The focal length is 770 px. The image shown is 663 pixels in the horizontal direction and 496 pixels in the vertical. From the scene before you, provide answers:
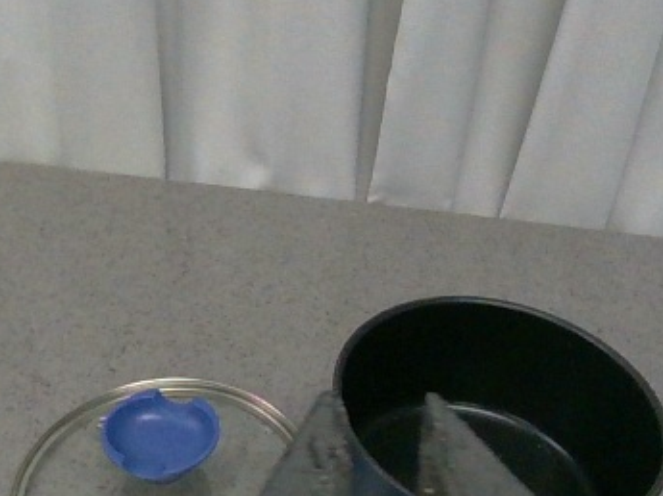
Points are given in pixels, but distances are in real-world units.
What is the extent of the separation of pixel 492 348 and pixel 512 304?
0.03m

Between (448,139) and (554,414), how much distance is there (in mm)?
300

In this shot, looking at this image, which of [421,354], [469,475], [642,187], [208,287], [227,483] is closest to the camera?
[469,475]

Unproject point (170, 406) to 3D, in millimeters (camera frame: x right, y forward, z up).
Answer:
(-88, 412, -86)

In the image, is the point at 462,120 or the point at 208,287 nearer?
the point at 208,287

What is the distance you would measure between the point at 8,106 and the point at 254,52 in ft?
0.81

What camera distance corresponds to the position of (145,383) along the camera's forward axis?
48.4 centimetres

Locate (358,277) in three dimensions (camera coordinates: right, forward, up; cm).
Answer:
(2.1, 62.6, -2.5)

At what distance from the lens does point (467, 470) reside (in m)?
0.08

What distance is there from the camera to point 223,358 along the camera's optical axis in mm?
529

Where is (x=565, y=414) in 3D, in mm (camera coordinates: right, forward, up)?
(140, 459, -99)

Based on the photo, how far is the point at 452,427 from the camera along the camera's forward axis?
9.1cm

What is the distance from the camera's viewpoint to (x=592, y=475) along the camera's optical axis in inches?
17.37

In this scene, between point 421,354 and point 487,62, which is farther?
point 487,62

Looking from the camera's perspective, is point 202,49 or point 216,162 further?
point 216,162

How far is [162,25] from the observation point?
67.7 cm

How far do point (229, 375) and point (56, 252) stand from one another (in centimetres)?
20.8

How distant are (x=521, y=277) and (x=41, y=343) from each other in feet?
1.26

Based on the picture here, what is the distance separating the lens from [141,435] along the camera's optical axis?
396mm

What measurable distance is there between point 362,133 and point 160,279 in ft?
0.76

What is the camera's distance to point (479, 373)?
0.48m

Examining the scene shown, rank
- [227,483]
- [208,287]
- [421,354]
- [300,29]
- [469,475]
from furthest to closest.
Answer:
[300,29]
[208,287]
[421,354]
[227,483]
[469,475]

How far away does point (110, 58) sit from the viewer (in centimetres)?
68.3
